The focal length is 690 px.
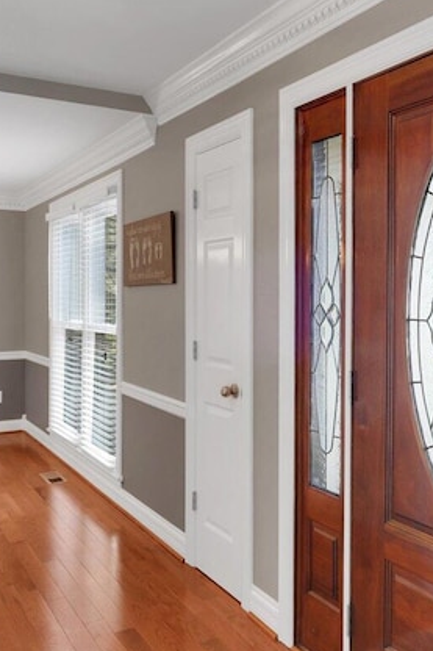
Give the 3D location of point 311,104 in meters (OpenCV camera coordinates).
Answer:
(0.37, -0.85, 2.62)

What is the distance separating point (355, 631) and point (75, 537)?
7.37ft

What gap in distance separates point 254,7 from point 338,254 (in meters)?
1.07

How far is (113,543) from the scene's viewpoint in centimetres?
408

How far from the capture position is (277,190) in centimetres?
281

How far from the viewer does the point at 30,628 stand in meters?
3.11

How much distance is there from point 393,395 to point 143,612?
1694 mm

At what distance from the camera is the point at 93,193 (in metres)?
5.18

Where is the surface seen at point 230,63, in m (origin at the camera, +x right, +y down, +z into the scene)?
(0.07, -1.19, 3.13)

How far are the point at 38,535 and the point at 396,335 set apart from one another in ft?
9.51

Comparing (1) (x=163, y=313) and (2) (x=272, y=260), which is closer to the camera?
(2) (x=272, y=260)

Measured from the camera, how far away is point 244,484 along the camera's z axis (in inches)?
123

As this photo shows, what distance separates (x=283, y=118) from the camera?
275 cm

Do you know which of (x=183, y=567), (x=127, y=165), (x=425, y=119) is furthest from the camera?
(x=127, y=165)

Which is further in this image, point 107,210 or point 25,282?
point 25,282

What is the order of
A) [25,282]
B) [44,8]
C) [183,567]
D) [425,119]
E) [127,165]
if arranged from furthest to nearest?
[25,282] > [127,165] > [183,567] > [44,8] > [425,119]

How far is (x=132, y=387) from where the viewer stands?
4.49 metres

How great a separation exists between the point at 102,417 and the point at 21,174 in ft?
7.47

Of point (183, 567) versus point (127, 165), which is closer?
point (183, 567)

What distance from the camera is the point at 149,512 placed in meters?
4.25

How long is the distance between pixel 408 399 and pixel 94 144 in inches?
134

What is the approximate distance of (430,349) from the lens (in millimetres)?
2058

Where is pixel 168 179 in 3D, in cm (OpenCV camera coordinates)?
(-26, -82, 393)
